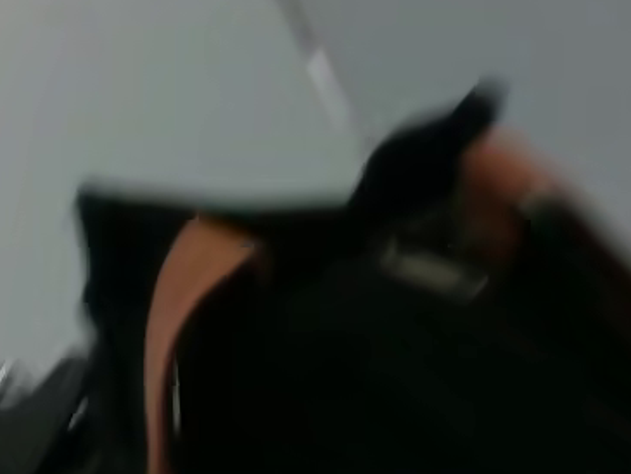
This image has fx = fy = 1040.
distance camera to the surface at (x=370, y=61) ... 0.784 m
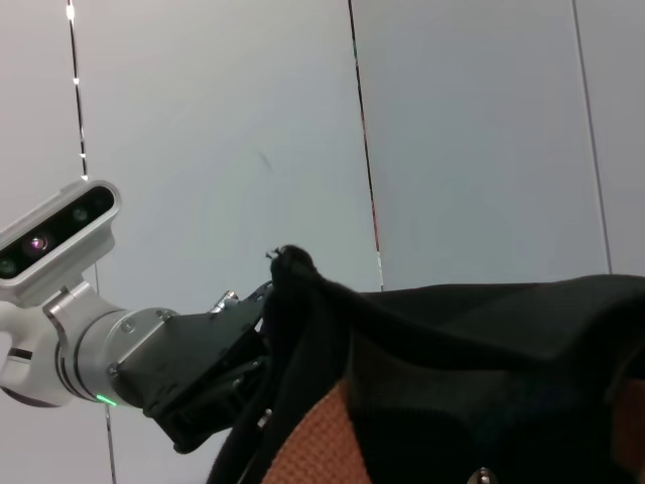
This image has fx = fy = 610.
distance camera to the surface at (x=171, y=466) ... 0.772 m
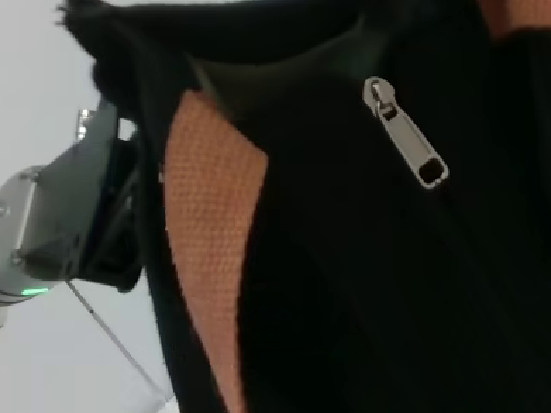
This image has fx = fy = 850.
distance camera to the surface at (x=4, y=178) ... 0.817 m
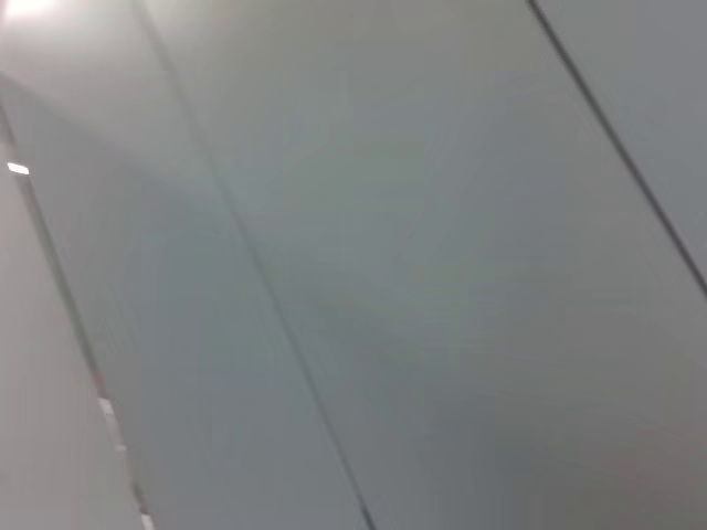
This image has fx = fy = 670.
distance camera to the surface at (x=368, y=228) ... 0.678 m
